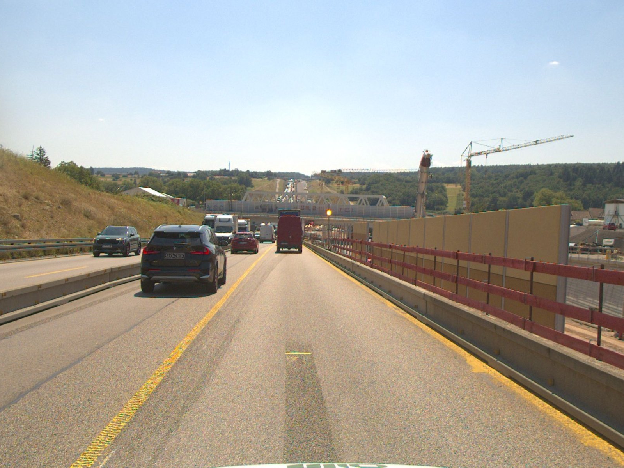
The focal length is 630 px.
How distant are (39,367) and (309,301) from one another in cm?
767

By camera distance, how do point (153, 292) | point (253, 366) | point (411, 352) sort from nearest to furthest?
point (253, 366) → point (411, 352) → point (153, 292)

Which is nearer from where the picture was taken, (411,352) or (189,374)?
(189,374)

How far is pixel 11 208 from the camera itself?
4533cm

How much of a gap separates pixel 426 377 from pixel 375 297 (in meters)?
8.40

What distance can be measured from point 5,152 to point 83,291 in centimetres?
5343

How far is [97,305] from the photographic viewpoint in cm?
1284

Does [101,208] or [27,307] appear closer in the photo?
[27,307]

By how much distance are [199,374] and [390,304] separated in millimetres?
7725

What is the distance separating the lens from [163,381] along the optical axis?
6.36 metres

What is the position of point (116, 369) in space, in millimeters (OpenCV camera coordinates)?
(-2166, 1428, 6947)

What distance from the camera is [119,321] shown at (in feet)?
34.5

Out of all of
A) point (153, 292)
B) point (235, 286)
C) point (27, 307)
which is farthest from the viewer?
point (235, 286)

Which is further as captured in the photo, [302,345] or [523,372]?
[302,345]

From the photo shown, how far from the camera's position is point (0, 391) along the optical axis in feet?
19.4

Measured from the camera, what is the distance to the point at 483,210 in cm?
2822

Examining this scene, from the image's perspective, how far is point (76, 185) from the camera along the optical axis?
7389 cm

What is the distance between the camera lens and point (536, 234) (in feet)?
72.4

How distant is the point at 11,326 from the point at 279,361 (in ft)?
15.9

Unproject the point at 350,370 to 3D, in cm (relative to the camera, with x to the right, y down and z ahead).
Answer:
(42, 145, 701)

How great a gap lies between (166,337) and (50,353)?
1820 millimetres

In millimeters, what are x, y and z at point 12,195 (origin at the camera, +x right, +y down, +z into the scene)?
(-23688, -2908, 49440)

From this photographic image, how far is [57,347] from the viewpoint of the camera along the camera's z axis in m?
8.05
